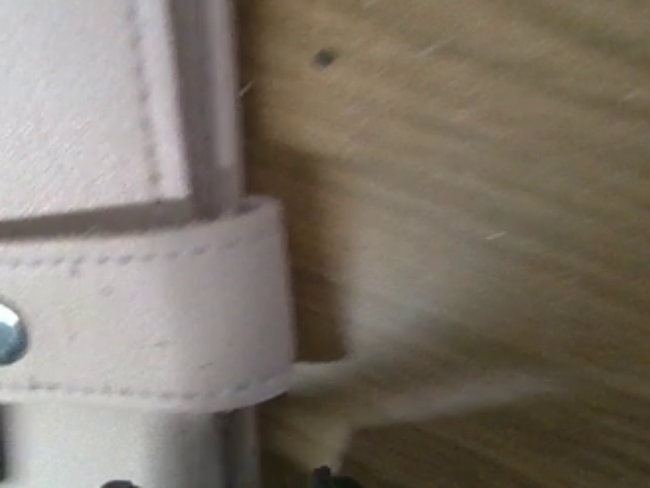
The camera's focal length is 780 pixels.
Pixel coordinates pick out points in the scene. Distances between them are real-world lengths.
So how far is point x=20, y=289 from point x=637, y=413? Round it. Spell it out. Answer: seven centimetres
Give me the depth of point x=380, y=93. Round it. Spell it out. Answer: nine centimetres
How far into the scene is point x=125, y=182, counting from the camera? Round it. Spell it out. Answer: eight centimetres
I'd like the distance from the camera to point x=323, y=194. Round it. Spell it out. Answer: nine centimetres
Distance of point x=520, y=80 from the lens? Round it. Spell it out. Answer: eight centimetres
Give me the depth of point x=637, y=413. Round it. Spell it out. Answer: eight centimetres
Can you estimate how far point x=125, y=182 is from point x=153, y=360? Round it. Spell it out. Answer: two centimetres
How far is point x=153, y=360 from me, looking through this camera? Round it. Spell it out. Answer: eight centimetres
